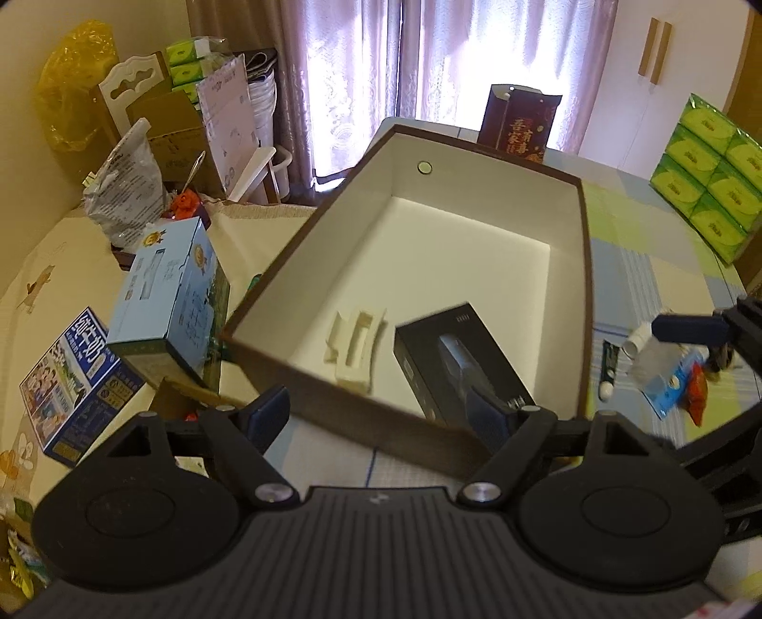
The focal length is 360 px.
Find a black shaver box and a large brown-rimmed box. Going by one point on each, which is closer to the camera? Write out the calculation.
Black shaver box: pixel (448, 355), depth ≈ 30.1 cm
Large brown-rimmed box: pixel (490, 231), depth ≈ 46.8 cm
Comparison: 30.1 < 46.8
Closer: black shaver box
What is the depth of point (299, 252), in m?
0.295
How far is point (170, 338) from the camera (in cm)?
45.2
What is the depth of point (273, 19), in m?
1.087
